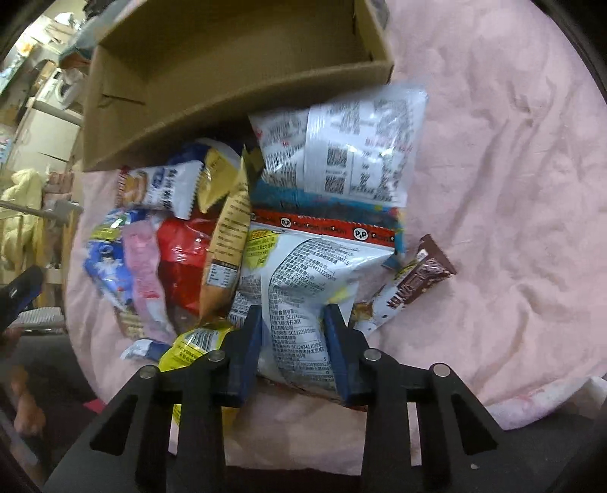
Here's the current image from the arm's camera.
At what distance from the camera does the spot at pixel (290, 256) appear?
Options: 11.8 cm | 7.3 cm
11.8 cm
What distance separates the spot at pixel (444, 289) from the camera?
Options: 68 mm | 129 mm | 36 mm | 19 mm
129 mm
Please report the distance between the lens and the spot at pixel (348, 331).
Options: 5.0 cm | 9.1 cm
9.1 cm
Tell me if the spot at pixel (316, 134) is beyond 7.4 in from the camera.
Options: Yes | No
No
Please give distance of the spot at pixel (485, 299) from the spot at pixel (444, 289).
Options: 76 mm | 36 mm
36 mm
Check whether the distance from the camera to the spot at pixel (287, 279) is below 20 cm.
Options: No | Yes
Yes
